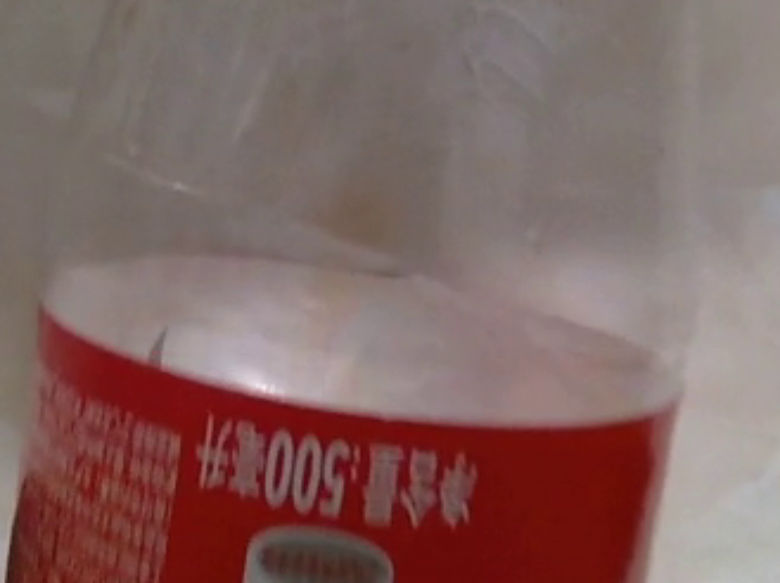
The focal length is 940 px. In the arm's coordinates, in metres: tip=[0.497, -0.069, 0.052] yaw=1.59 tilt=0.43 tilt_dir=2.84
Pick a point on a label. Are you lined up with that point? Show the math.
Label: at (247, 574)
Where the gripper would land: (390, 532)
Error right in the picture ≈ -0.014 m
Error up in the picture ≈ 0.009 m (measured parallel to the ground, though from here the point appears below the landing spot)
Picture right, in the arm's axes = (cos(yaw), sin(yaw)) = (cos(1.59), sin(1.59)) = (-0.019, 1.000)
Picture up, in the arm's axes = (-sin(yaw), cos(yaw)) = (-1.000, -0.019)
Move = error right × picture right + error up × picture up = -0.014 × (-0.019, 1.000) + 0.009 × (-1.000, -0.019) = (-0.009, -0.014) m
Target = tip + move = (0.497, -0.069) + (-0.009, -0.014) = (0.488, -0.083) m
Distance to move = √((-0.009)² + (-0.014)²) = 0.017 m
Lined up (within 0.02 m)? 0.017 < 0.02, so yes
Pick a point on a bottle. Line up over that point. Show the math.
Bottle: at (238, 503)
Where the gripper would land: (390, 532)
Error right in the picture ≈ -0.015 m
Error up in the picture ≈ 0.013 m
Picture right, in the arm's axes = (cos(yaw), sin(yaw)) = (cos(1.59), sin(1.59)) = (-0.019, 1.000)
Picture up, in the arm's axes = (-sin(yaw), cos(yaw)) = (-1.000, -0.019)
Move = error right × picture right + error up × picture up = -0.015 × (-0.019, 1.000) + 0.013 × (-1.000, -0.019) = (-0.013, -0.015) m
Target = tip + move = (0.497, -0.069) + (-0.013, -0.015) = (0.484, -0.084) m
Distance to move = √((-0.013)² + (-0.015)²) = 0.01985 m
Lined up before moving (within 0.02 m)? 0.01985 < 0.02, so yes
